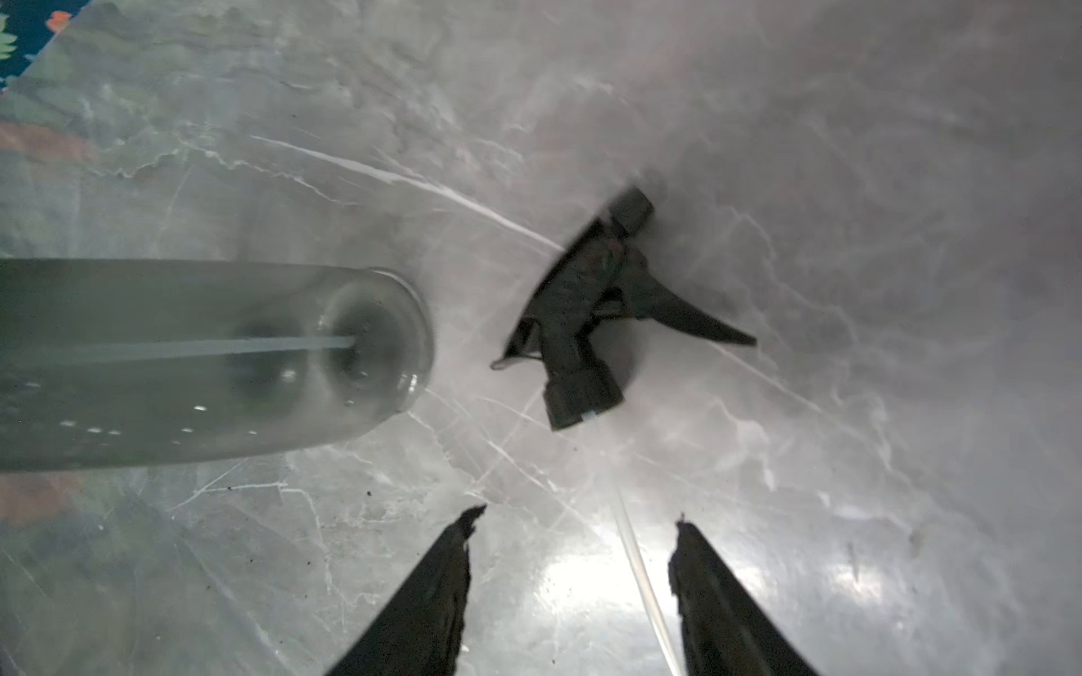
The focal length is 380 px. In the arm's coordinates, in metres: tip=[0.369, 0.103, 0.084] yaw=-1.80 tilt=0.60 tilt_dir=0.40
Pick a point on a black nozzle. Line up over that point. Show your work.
Black nozzle: pixel (592, 315)
Where the gripper would land: (624, 458)
Error right in the picture ≈ -0.010 m
Error up in the picture ≈ 0.057 m
Picture right, in the arm's axes = (cos(yaw), sin(yaw)) = (cos(-1.80), sin(-1.80)) = (-0.227, -0.974)
Picture up, in the arm's axes = (-sin(yaw), cos(yaw)) = (0.974, -0.227)
Move = error right × picture right + error up × picture up = -0.010 × (-0.227, -0.974) + 0.057 × (0.974, -0.227) = (0.058, -0.003) m
Target = tip + move = (0.369, 0.103) + (0.058, -0.003) = (0.427, 0.100) m
Distance to move = √(0.058² + (-0.003)²) = 0.058 m
Lined up before the move (within 0.02 m)? 0.058 ≥ 0.02, so no
